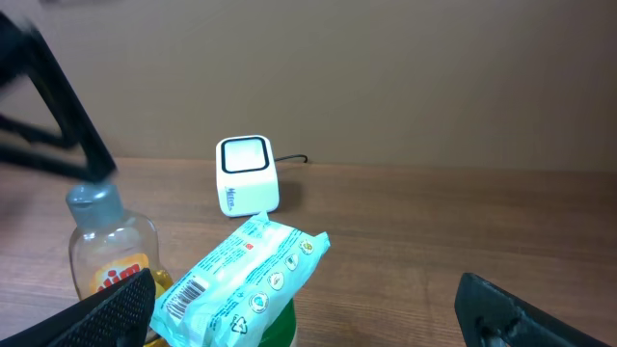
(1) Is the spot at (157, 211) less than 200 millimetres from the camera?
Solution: No
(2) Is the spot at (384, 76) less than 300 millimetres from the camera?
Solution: No
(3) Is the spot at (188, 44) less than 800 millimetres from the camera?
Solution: Yes
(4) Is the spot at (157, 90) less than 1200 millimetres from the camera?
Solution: Yes
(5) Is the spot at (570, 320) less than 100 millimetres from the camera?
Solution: No
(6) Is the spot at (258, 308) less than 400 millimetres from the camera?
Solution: Yes
